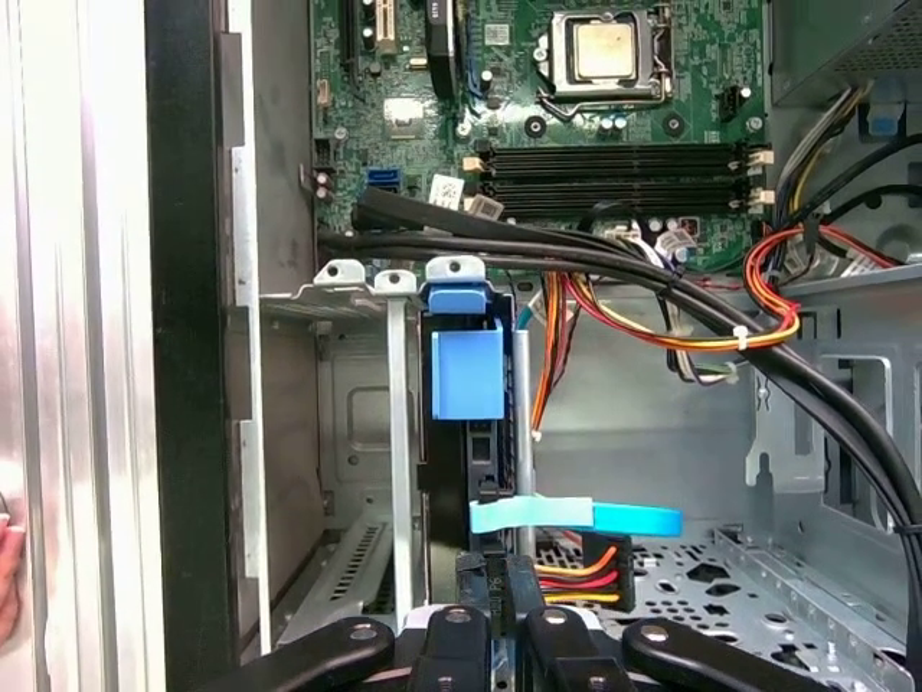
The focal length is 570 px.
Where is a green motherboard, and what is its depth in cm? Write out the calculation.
Location: (379, 114)
Opposite edges: (313, 115), (763, 109)
Apparent size = √((763 − 313)² + (115 − 109)²) = 450 px
Real size ≈ 24.5 cm
Depth = focal length × real size / apparent size = 570 × 24.5 / 450 = 31.0 cm
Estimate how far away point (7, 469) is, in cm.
32.9
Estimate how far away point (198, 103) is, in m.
0.152
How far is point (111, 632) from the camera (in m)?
0.333
